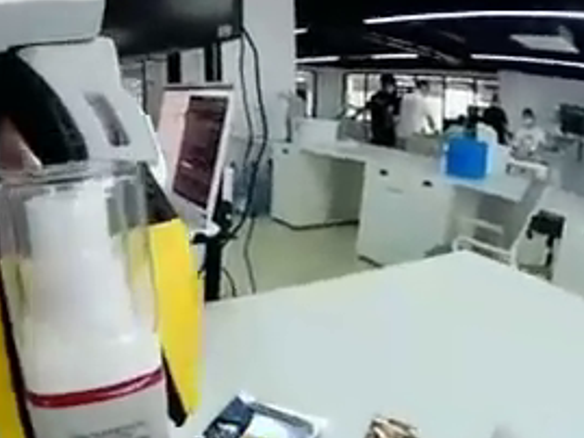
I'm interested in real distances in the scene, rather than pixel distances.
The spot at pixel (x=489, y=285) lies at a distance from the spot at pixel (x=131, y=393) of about 1078 mm.
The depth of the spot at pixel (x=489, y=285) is 1015 mm.
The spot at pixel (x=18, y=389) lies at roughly 76 mm from the camera.
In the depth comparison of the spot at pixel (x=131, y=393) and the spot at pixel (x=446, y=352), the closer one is the spot at pixel (x=131, y=393).
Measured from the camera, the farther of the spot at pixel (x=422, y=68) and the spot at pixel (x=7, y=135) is the spot at pixel (x=422, y=68).
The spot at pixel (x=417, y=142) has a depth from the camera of 4272 mm.
